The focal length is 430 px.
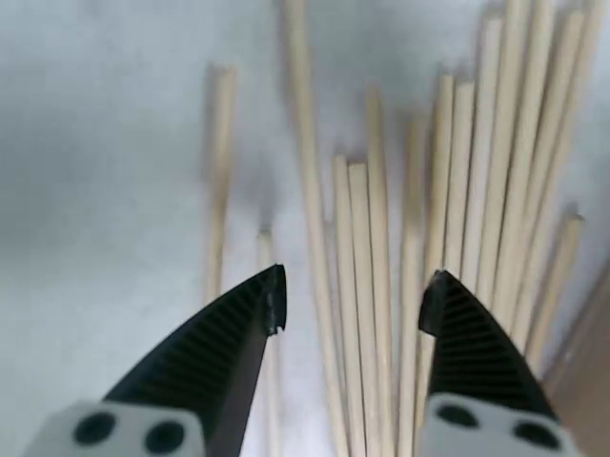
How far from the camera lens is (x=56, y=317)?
0.157 meters

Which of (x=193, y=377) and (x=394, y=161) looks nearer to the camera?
(x=193, y=377)

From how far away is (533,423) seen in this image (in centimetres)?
7.5

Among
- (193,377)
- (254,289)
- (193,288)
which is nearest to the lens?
(193,377)

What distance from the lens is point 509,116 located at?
148 millimetres

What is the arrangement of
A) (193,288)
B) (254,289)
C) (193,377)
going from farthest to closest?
(193,288) → (254,289) → (193,377)

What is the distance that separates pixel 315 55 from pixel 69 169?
8.7 cm

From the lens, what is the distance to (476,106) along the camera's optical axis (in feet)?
0.481

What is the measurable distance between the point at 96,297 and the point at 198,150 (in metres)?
0.065

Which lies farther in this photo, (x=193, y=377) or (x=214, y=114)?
(x=214, y=114)

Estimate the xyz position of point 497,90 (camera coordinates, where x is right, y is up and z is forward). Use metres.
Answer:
(0.066, 0.043, 0.146)

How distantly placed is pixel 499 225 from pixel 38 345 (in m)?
0.176

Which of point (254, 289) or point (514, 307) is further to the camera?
point (514, 307)

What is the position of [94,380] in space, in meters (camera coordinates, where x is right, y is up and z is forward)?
(-0.078, -0.061, 0.165)

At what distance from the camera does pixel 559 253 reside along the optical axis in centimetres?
16.4

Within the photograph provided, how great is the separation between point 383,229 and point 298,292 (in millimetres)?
39

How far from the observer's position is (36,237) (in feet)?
0.483

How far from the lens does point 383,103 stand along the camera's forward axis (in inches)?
5.64

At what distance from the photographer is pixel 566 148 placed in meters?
0.152

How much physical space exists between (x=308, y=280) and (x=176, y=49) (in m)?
0.090

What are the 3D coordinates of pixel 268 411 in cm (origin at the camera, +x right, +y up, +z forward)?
(-1.3, -7.8, 17.7)

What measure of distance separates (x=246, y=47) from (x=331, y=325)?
10.3 cm

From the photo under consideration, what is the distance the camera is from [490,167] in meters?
0.155
